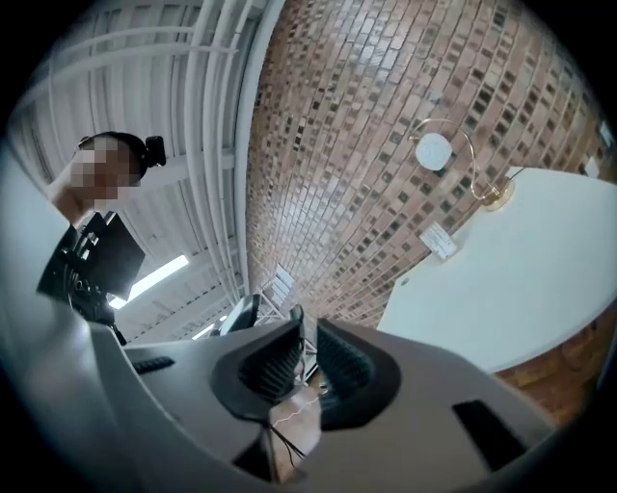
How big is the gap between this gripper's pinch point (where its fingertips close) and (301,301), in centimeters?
178.6

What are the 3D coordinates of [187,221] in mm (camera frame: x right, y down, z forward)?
(-1687, -311, 1710)

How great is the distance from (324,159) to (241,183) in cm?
111.6

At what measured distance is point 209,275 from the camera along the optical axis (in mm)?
2831

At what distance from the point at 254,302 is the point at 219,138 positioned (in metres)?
1.500

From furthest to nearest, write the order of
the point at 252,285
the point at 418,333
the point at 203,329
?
the point at 203,329
the point at 252,285
the point at 418,333

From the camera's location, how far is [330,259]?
3.604 ft

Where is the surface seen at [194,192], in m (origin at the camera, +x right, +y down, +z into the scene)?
(-1.126, -0.520, 1.198)

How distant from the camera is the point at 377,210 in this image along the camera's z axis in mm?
707

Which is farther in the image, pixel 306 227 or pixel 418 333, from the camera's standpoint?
pixel 306 227

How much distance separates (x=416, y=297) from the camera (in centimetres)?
45.6

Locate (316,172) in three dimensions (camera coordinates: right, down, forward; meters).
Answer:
(0.061, -0.439, 0.843)

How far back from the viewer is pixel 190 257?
2.108 metres

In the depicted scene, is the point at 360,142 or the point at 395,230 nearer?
the point at 360,142

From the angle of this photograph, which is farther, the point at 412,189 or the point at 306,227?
the point at 306,227

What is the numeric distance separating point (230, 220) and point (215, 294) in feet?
7.289

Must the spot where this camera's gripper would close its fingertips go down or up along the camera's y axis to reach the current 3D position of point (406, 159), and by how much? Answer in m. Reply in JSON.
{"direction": "up", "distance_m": 0.424}

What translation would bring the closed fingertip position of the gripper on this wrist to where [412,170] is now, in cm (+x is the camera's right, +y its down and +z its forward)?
(46.9, -37.4, 41.0)

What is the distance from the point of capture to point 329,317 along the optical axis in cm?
149.7

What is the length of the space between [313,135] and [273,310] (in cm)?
272.4

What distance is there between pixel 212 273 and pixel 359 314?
3.059 metres

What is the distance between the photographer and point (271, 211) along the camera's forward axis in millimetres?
1333

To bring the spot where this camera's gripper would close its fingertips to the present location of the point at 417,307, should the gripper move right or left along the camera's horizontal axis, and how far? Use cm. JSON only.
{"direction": "right", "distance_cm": 39.1}

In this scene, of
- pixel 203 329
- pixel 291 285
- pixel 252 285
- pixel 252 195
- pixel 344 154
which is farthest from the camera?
pixel 203 329

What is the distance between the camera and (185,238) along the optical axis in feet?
6.015

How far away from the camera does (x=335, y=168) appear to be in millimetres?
757

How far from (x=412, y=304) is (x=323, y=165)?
82.5 centimetres
